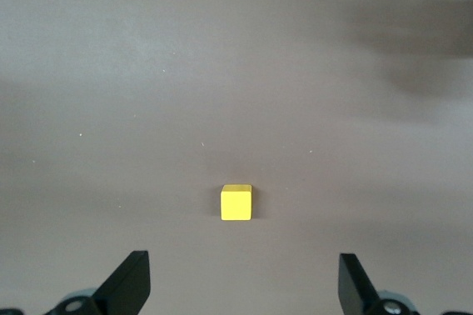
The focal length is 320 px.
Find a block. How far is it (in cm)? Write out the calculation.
Pixel: (236, 203)
Endpoints: (220, 202), (252, 202)
Apparent size = 252 - 220 = 32 px
True size: about 5.3 cm
Depth = focal length * true size / apparent size = 320 * 5.3 / 32 = 53.0 cm
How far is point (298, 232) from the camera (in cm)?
58.8
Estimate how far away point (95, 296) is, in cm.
11.5
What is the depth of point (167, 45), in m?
0.548
